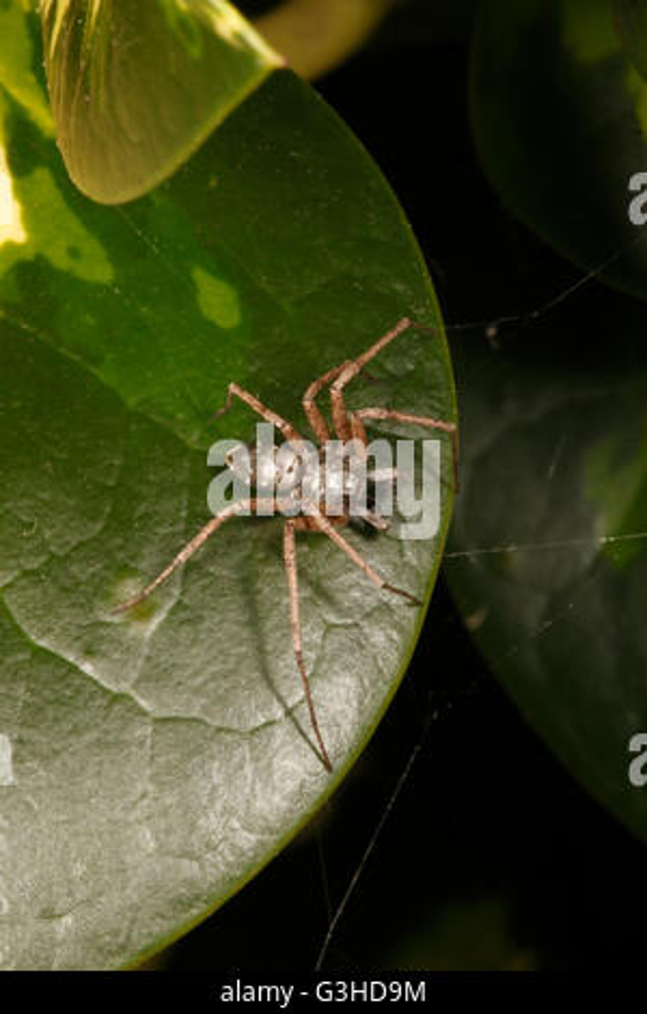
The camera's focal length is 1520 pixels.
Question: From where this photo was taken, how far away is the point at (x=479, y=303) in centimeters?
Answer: 10 cm

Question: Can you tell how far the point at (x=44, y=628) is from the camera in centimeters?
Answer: 8 cm

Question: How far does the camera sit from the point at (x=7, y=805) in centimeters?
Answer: 8 cm

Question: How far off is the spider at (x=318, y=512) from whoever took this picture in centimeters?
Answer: 10 cm

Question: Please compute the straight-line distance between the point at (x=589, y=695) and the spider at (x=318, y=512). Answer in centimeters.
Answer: 2 cm

